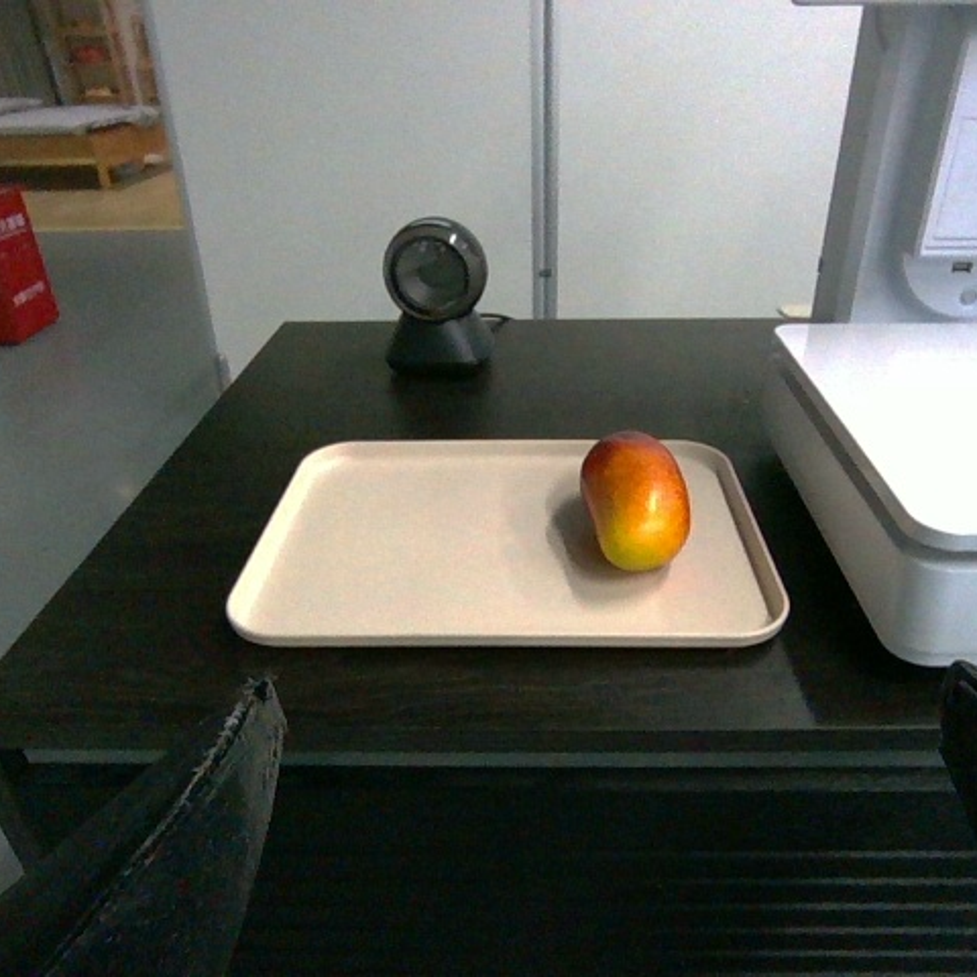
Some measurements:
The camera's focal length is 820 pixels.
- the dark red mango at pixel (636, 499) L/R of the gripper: right
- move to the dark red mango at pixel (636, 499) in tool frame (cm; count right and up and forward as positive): (5.0, -15.9, 32.0)
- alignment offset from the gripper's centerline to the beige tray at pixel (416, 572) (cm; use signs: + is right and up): (-7.6, -20.9)
